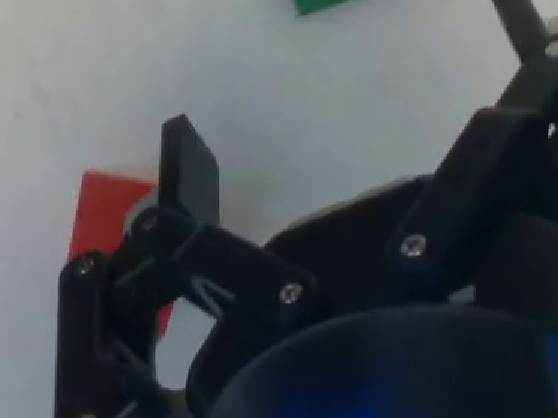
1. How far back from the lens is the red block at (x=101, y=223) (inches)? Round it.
around 17 in
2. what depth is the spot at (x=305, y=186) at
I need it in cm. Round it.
around 42 cm
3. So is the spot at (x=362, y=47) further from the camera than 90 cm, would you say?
no
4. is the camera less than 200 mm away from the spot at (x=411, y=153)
no
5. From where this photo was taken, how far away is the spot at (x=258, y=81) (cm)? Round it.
around 39 cm
